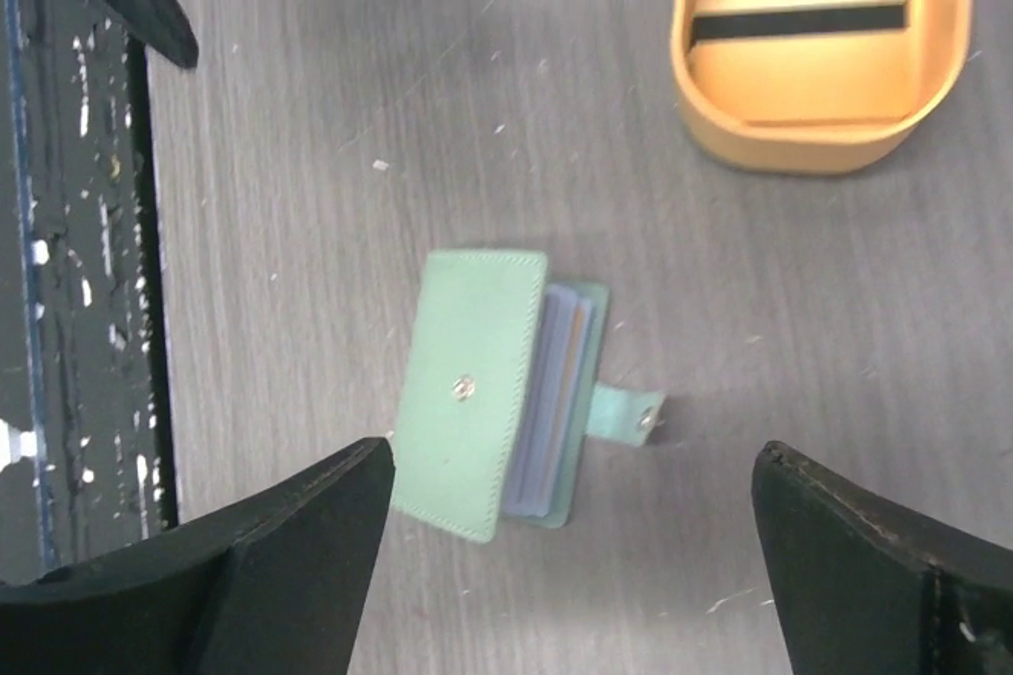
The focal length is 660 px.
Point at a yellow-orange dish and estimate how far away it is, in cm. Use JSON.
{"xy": [814, 77], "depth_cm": 26.9}
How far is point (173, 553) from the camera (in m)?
0.08
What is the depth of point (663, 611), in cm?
27.2
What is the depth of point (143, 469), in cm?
30.9
